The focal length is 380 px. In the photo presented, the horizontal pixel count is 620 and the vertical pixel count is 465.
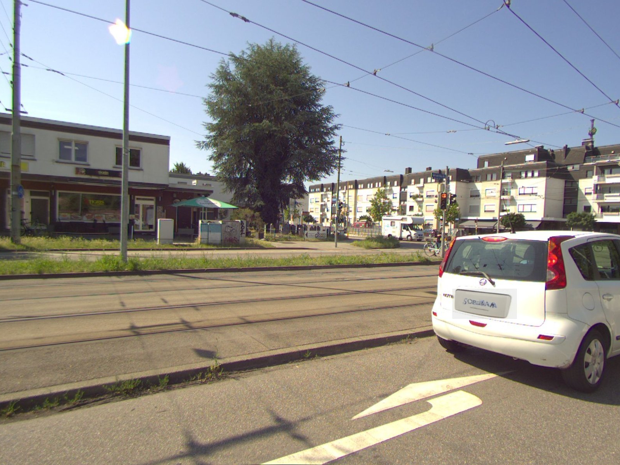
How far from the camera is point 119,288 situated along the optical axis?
304 inches

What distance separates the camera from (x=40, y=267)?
28.9ft

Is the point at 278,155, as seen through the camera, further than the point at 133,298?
Yes

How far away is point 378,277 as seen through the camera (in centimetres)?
1089

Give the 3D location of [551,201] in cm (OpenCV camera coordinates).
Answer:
(4015, -501, 6606)

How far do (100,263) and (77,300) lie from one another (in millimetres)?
3213

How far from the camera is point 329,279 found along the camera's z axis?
33.1ft

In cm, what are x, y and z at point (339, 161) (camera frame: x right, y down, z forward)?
(308, -731, 4134)

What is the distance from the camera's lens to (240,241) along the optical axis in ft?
76.4

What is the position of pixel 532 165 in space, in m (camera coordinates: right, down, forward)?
(36.75, -10.65, 65.55)

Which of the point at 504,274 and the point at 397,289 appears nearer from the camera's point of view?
the point at 504,274

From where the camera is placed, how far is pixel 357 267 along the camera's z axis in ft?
43.4

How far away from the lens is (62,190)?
28841mm

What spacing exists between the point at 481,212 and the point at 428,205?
9.78 meters

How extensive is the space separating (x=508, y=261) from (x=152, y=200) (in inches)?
1101

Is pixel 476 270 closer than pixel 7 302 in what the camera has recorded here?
Yes

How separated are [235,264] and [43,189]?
2118 centimetres

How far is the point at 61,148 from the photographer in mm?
28662

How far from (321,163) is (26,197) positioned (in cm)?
2306

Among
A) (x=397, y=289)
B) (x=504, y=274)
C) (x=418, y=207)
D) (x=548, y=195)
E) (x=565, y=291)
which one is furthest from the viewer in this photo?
(x=418, y=207)

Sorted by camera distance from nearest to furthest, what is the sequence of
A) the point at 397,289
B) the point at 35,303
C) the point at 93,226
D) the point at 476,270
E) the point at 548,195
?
the point at 476,270
the point at 35,303
the point at 397,289
the point at 93,226
the point at 548,195

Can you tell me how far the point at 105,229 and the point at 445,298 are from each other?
2225 cm

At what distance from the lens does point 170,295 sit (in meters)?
7.21
